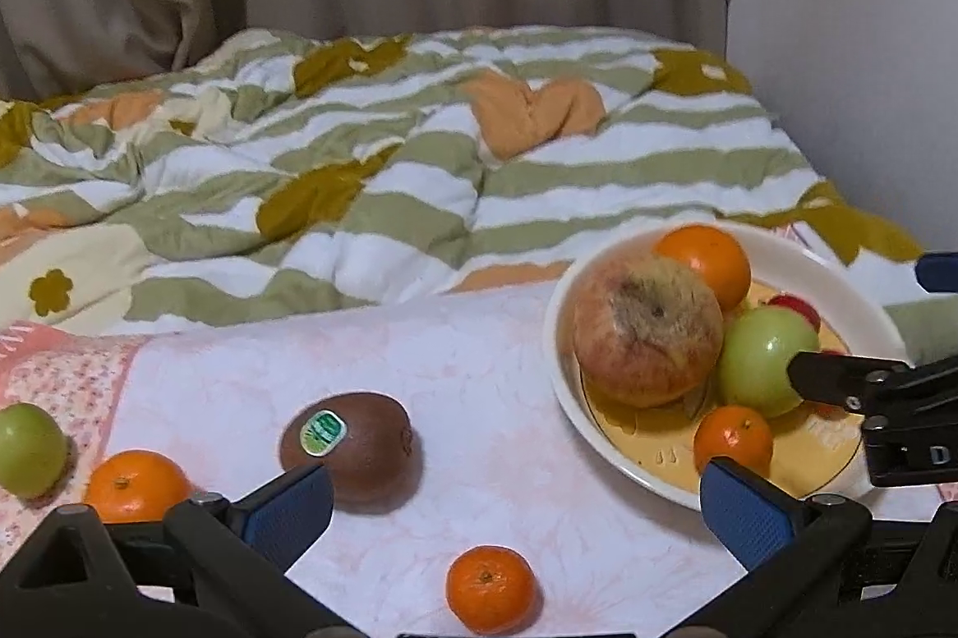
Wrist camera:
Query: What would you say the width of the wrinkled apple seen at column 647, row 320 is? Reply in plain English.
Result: My estimate is 69 millimetres.
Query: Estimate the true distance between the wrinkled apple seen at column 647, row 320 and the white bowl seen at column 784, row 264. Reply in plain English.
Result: roughly 145 millimetres
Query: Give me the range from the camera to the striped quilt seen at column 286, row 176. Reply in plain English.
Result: That's 786 millimetres.
